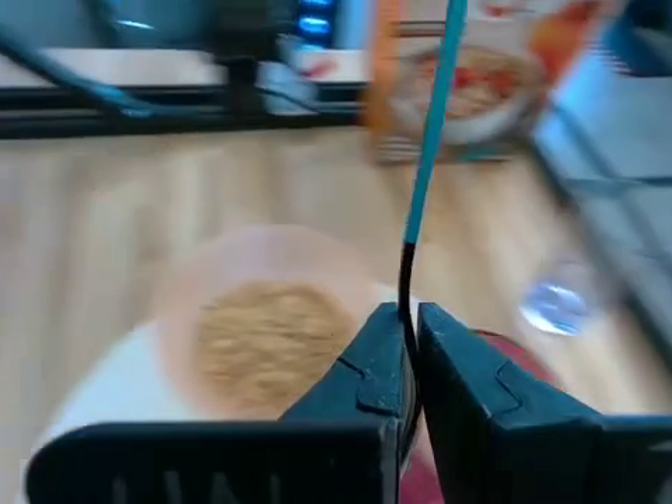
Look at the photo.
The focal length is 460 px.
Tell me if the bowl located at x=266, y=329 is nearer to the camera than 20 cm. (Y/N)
N
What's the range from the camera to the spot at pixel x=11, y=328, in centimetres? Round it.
41 cm
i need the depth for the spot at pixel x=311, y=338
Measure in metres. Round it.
0.38 m
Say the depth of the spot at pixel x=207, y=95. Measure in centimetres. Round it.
61 cm
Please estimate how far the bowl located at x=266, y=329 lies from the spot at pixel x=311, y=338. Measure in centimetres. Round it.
4 cm
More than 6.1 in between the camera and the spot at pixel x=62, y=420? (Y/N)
Y
